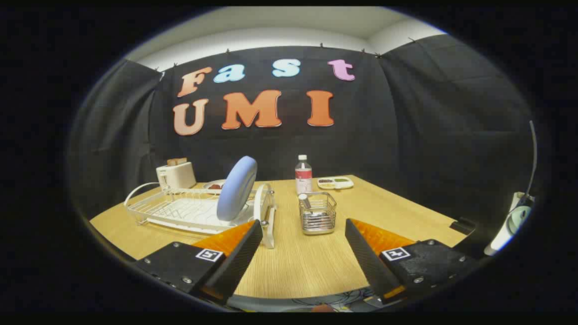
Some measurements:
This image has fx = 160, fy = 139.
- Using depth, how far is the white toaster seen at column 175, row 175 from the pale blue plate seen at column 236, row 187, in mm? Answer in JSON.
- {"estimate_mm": 540}
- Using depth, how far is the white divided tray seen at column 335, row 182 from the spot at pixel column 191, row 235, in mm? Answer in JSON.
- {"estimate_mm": 604}
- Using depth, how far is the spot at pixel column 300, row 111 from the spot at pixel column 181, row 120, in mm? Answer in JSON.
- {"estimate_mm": 758}
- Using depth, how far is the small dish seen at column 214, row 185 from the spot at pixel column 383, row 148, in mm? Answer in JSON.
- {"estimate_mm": 985}
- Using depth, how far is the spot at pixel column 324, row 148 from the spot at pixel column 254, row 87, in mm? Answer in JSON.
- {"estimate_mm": 573}
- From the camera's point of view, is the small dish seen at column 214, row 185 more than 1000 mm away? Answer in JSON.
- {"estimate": false}
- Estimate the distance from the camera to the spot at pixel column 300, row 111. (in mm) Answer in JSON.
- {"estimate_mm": 868}
